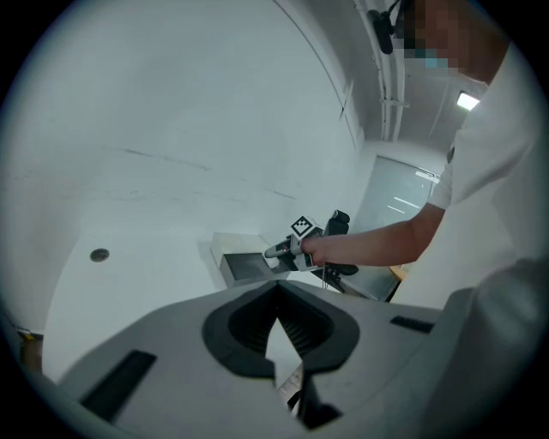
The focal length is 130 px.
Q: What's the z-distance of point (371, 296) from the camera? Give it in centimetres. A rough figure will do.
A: 173
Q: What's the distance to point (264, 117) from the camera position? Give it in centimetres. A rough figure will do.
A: 52
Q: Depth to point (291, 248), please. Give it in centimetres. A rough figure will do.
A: 37
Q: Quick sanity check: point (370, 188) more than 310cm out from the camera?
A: no
